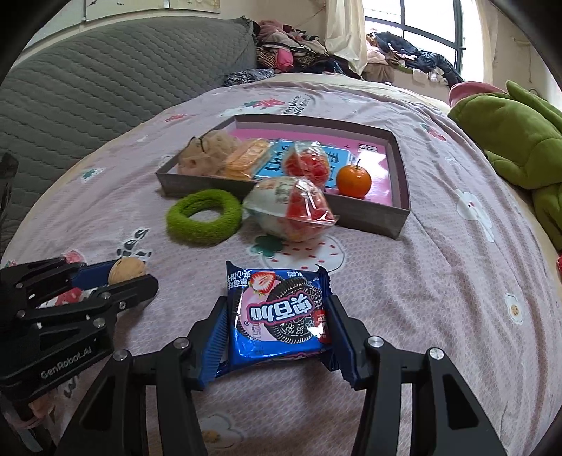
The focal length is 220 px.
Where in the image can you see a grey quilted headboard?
(105, 91)

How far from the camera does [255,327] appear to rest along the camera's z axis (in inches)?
3.92

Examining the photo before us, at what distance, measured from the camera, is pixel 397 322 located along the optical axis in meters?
0.127

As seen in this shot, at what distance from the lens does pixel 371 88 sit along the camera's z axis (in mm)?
811

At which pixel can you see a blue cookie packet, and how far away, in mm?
(278, 310), 107 mm

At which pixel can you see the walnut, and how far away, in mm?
[127,271], 128 mm

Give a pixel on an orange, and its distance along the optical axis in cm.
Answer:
(353, 181), 20.3 cm

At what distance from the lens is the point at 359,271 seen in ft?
0.522

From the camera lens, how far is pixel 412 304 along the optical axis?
0.134 m

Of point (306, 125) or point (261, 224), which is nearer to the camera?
point (261, 224)

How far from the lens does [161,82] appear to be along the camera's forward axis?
0.639 m

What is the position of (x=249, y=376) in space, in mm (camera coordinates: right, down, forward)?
(-17, 76, 108)

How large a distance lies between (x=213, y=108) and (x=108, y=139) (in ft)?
1.379

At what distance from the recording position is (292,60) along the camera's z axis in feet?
4.114

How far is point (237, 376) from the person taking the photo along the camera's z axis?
0.352ft

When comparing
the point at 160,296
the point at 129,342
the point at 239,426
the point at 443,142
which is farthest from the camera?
the point at 443,142

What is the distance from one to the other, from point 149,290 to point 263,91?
74.9cm

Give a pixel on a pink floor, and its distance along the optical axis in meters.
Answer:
(376, 154), 0.286 meters

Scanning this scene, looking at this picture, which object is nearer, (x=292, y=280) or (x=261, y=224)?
(x=292, y=280)

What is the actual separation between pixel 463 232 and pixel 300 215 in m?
0.192

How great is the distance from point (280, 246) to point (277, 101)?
514 mm

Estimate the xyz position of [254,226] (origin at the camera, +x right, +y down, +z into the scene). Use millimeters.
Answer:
(-22, -17, 193)
